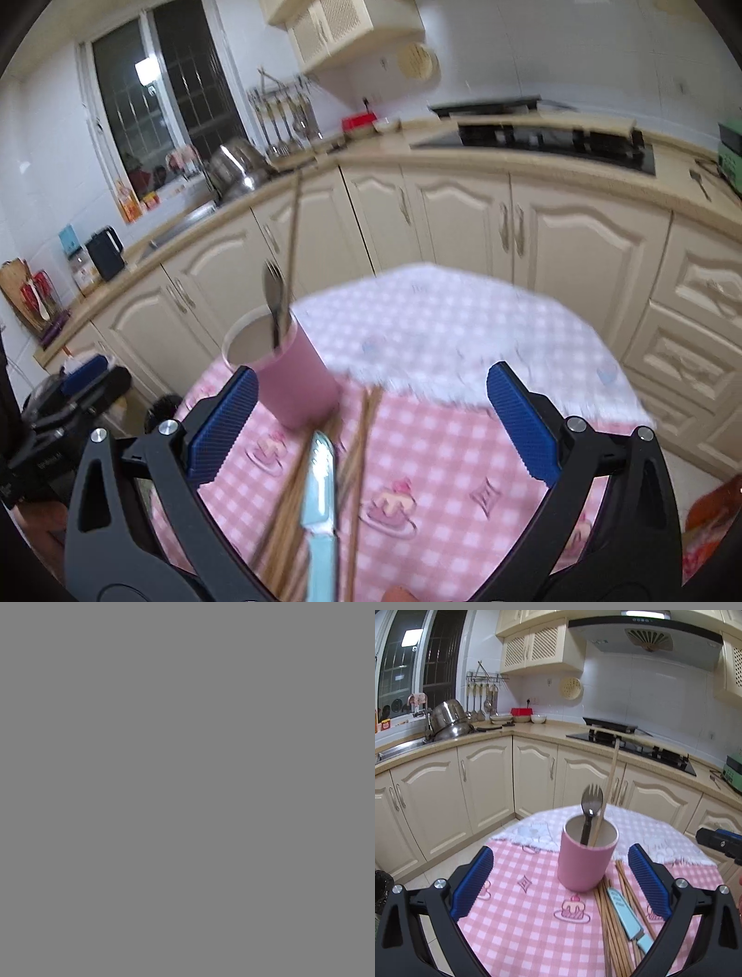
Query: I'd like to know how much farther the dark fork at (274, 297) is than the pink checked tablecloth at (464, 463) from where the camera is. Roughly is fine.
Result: 6 centimeters
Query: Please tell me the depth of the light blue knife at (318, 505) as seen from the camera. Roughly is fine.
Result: 19 centimeters
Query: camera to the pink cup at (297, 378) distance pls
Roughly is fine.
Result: 24 centimeters
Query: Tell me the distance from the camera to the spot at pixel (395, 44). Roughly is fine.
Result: 113 centimeters
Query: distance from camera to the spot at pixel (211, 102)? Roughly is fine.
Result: 125 centimeters
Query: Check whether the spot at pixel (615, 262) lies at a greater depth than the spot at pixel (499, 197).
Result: No
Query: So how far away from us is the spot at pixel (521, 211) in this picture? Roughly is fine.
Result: 63 centimeters
